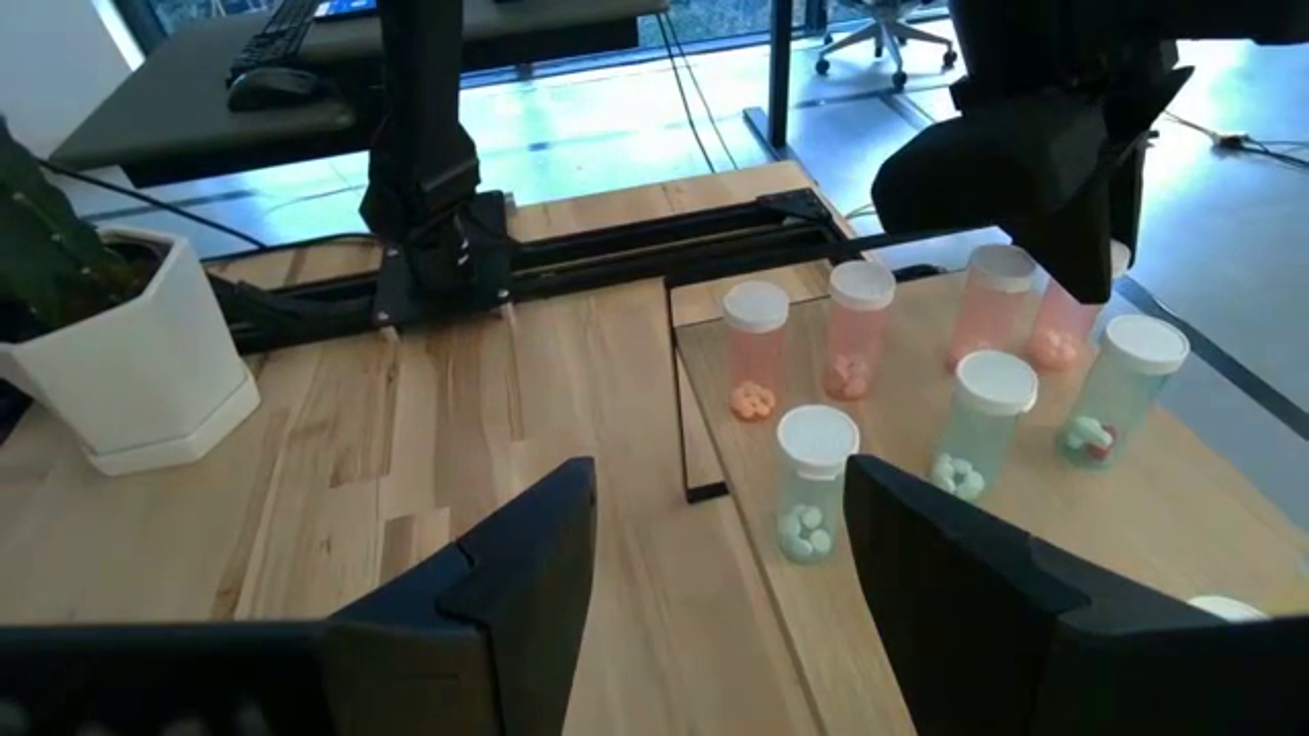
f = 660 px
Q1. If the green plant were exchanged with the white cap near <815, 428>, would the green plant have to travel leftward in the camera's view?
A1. no

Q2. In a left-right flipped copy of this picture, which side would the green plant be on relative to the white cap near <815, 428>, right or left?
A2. right

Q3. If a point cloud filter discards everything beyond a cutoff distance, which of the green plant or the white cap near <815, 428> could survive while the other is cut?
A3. the white cap

